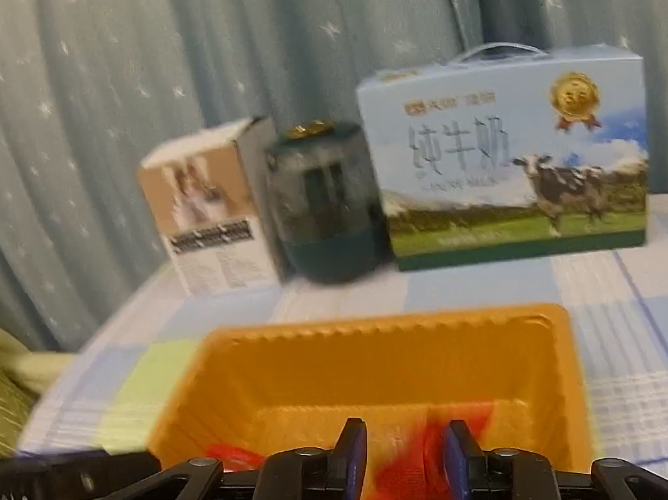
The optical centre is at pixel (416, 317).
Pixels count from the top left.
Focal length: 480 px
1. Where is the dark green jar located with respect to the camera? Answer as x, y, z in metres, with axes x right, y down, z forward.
[-0.082, -0.117, 0.476]
